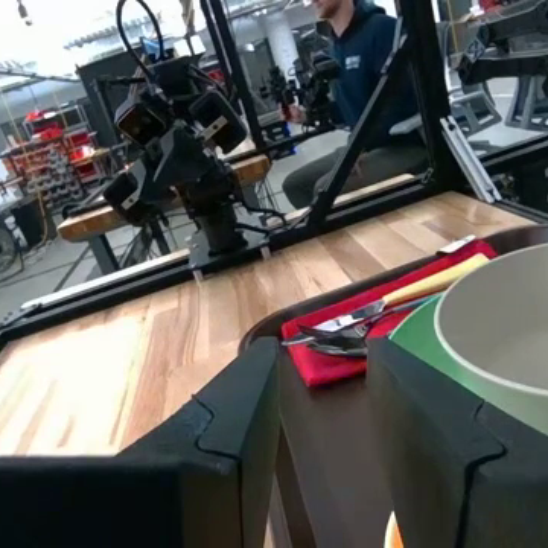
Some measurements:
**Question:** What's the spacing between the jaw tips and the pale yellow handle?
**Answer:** Looks like 0.388 m.

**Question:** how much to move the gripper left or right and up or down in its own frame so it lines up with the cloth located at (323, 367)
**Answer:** It's 0.022 m right and 0.158 m down in the gripper's frame.

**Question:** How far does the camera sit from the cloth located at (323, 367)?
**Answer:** Depth: 0.416 m.

